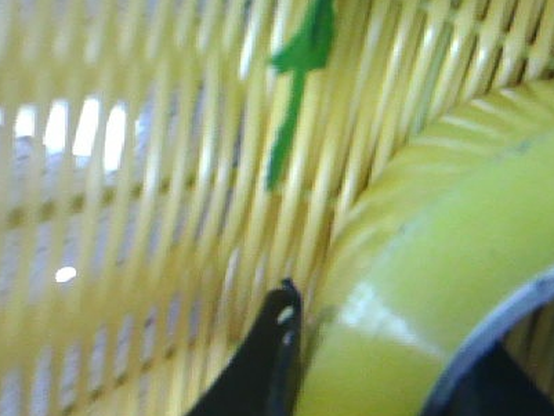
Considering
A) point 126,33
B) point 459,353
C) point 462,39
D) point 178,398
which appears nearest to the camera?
point 459,353

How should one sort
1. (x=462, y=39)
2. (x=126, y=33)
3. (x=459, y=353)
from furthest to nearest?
(x=462, y=39), (x=126, y=33), (x=459, y=353)

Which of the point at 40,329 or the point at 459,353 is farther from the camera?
the point at 40,329

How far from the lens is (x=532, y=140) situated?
0.07 m

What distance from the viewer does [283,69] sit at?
0.442ft

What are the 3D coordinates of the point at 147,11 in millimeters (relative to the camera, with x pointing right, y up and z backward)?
(-22, 33, -114)

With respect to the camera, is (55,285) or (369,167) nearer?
(55,285)

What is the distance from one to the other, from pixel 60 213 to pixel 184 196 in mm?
28

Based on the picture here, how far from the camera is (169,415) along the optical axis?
0.513ft

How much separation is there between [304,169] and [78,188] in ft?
0.16

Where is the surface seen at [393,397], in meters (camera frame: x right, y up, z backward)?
(0.014, -0.022, -0.081)

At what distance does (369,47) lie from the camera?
0.14 metres

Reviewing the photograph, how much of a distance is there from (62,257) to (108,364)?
0.03 metres

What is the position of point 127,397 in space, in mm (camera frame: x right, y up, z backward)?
(-29, -38, -144)

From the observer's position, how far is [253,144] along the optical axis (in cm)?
13.9

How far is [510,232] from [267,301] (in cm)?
5.4

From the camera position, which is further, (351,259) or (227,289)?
(227,289)

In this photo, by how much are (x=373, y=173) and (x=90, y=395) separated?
0.228 ft

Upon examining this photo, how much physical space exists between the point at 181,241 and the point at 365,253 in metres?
0.06

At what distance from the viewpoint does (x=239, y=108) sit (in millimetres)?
136

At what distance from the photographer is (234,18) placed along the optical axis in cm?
12.8

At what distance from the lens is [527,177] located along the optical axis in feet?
0.24

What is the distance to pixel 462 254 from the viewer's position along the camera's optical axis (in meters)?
0.08
